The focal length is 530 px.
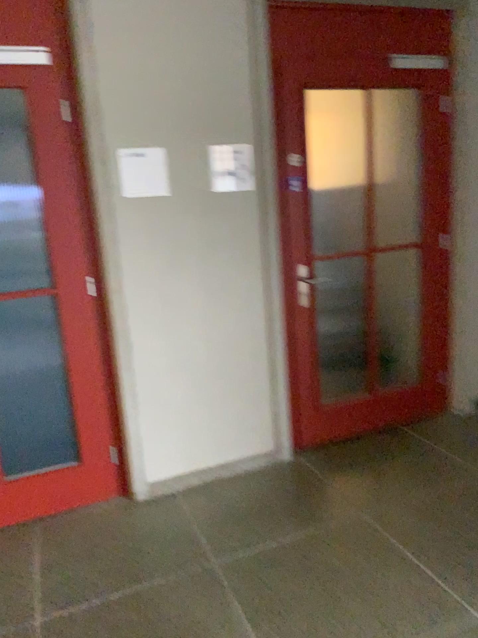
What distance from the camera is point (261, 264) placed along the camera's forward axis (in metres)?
2.74

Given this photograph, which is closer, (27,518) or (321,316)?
(27,518)

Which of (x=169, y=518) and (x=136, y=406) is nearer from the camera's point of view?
(x=169, y=518)

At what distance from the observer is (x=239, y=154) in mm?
2605

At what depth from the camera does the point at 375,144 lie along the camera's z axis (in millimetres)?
3445

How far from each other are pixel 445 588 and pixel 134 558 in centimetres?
122

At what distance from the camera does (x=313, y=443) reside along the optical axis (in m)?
3.10

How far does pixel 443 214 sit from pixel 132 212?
73.5 inches

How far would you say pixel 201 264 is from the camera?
8.65 feet

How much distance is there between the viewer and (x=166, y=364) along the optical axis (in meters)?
2.66

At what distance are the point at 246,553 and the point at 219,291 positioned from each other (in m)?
1.22

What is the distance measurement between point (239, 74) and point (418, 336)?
72.6 inches

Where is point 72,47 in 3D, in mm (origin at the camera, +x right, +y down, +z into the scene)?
(-725, -1157, 2305)

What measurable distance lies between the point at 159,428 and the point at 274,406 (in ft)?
2.12

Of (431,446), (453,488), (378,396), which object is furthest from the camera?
(378,396)

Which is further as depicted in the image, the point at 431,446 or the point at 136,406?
the point at 431,446

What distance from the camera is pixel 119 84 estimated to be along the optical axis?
2346 mm

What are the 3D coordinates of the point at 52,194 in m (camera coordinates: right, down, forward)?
(-0.83, -0.53, 2.37)

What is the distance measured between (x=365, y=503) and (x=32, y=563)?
1.50 meters

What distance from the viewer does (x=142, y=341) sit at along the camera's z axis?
8.49 ft

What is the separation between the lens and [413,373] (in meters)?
3.31

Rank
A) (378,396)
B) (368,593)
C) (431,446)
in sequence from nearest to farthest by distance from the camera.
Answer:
(368,593) → (431,446) → (378,396)

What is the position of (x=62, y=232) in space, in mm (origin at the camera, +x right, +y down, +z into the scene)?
(-806, -367, 2416)
